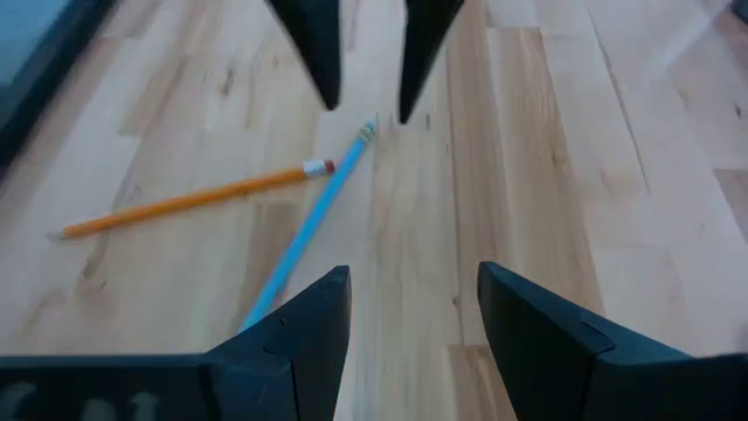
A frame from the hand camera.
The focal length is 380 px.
From the camera's view, which way should the blue pencil seen at (306, 228) not be slid if it is meant to get closer to the orange pencil seen at (188, 202) sideways: right or left?
Right
Switching this landscape shot to portrait by rotating it 90 degrees to the left, is the orange pencil seen at (188, 202) below or above the blue pencil seen at (306, 228)?
Below
